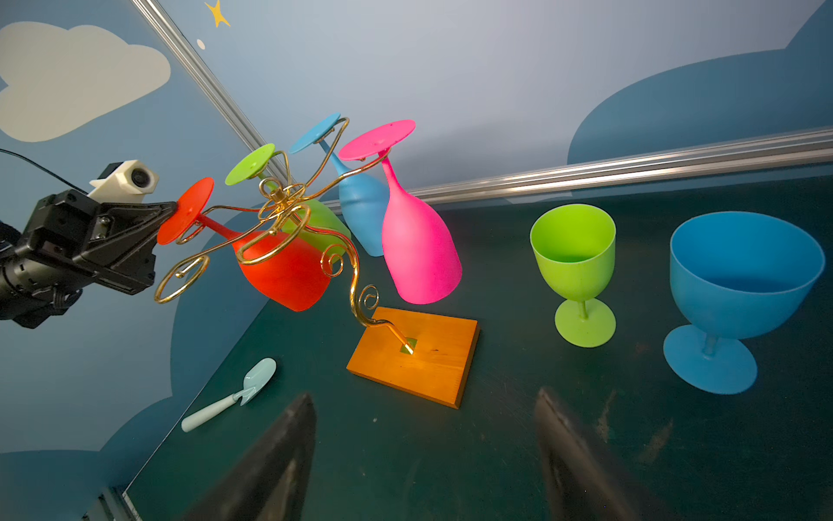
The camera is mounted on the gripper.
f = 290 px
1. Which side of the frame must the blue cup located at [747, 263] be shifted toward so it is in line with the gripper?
left
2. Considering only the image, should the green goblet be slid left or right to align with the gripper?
left
